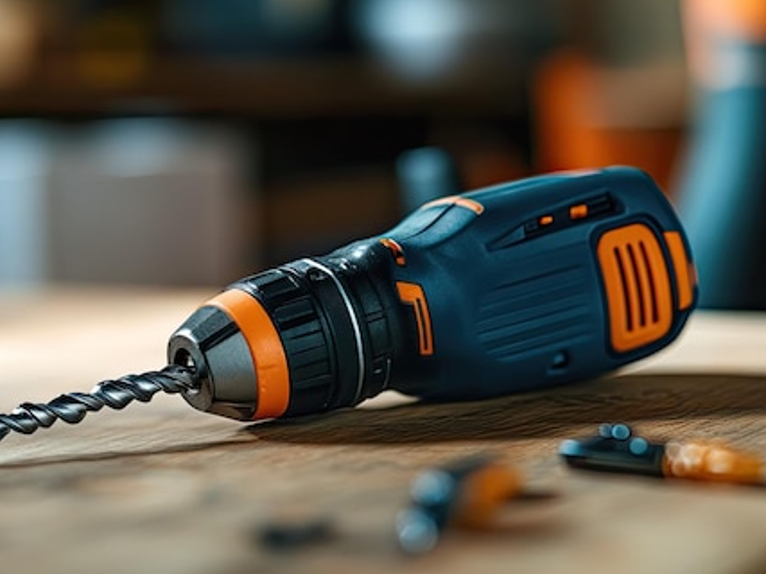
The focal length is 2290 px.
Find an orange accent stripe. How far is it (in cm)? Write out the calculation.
Position in the image: (261, 350)
Opposite edges: (237, 289), (282, 413)
Size in the image = √((282 − 237)² + (413 − 289)²) = 132 px
True size ≈ 4.2 cm
Distance from the camera = focal length × true size / size in the image = 2290 × 4.2 / 132 = 72.9 cm
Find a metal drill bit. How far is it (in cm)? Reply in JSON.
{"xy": [67, 408], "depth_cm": 75.1}
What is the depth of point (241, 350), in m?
0.725
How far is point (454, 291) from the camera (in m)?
0.756
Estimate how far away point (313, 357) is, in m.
0.730
